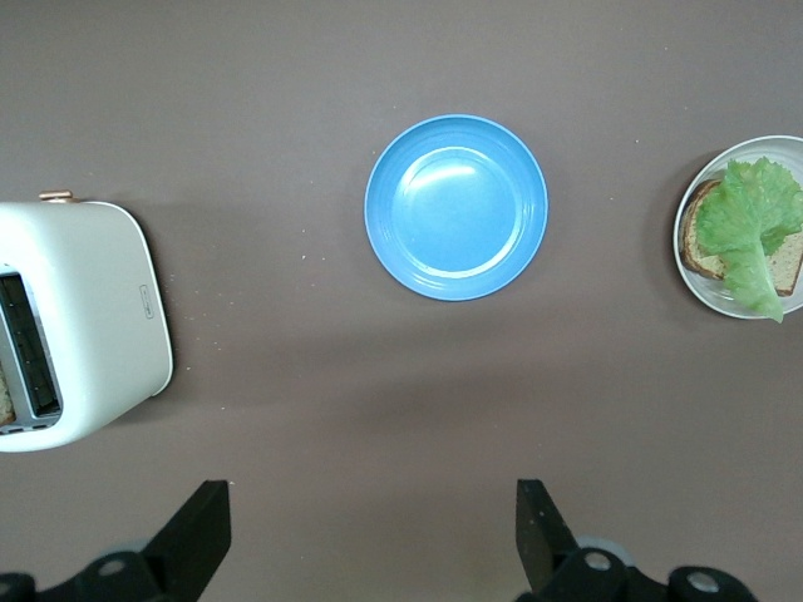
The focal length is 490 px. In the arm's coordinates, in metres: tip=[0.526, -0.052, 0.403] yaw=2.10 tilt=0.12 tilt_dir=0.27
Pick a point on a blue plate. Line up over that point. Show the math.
Blue plate: at (456, 195)
Going straight down, the gripper lands at: (407, 286)
Offset right in the picture: about 0.056 m
Offset up in the picture: about 0.103 m
Picture right, in the arm's axes = (cos(yaw), sin(yaw)) = (cos(2.10), sin(2.10)) = (-0.505, 0.863)
Picture up, in the arm's axes = (-sin(yaw), cos(yaw)) = (-0.863, -0.505)
Move = offset right * picture right + offset up * picture up = 0.056 * (-0.505, 0.863) + 0.103 * (-0.863, -0.505) = (-0.117, -0.004) m
New position = tip + move = (0.526, -0.052) + (-0.117, -0.004) = (0.409, -0.056) m
Length of the move = sqrt((-0.117)^2 + (-0.004)^2) = 0.117 m
Lined up before moving (within 0.02 m)? 0.117 >= 0.02, so no
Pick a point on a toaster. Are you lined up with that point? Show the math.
Toaster: at (84, 339)
Going straight down, the gripper lands at: (407, 286)
Offset right in the picture: about -0.284 m
Offset up in the picture: about -0.017 m
Picture right, in the arm's axes = (cos(yaw), sin(yaw)) = (cos(2.10), sin(2.10)) = (-0.505, 0.863)
Picture up, in the arm's axes = (-sin(yaw), cos(yaw)) = (-0.863, -0.505)
Move = offset right * picture right + offset up * picture up = -0.284 * (-0.505, 0.863) + (-0.017) * (-0.863, -0.505) = (0.158, -0.237) m
New position = tip + move = (0.526, -0.052) + (0.158, -0.237) = (0.684, -0.289) m
Length of the move = sqrt(0.158^2 + (-0.237)^2) = 0.285 m
Lined up (within 0.02 m)? 0.285 >= 0.02, so no
